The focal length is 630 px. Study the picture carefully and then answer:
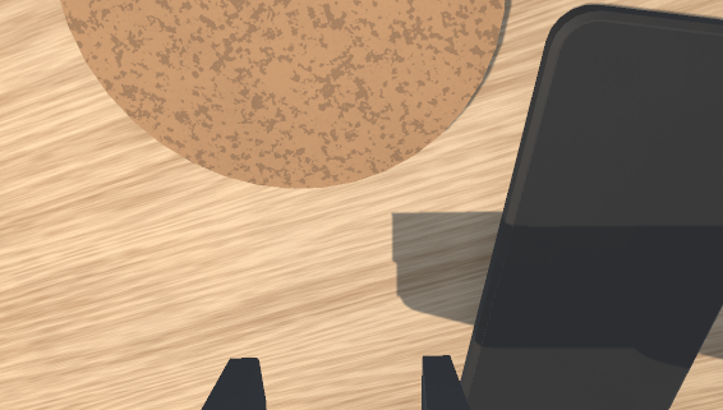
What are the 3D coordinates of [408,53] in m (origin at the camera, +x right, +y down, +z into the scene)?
(0.011, -0.036, 0.149)

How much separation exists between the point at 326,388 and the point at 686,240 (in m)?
0.125

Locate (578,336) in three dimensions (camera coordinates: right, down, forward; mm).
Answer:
(66, 40, 191)

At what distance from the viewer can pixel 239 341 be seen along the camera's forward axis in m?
0.211

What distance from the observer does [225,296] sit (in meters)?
0.200

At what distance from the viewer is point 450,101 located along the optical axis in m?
0.155

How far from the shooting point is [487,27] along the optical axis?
14.4 centimetres

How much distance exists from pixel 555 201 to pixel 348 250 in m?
0.061

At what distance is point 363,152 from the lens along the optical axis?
0.165 meters

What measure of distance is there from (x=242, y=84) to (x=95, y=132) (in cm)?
4.5

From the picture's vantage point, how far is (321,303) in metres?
0.200

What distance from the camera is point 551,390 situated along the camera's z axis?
8.05 inches

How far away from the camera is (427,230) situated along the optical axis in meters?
0.182
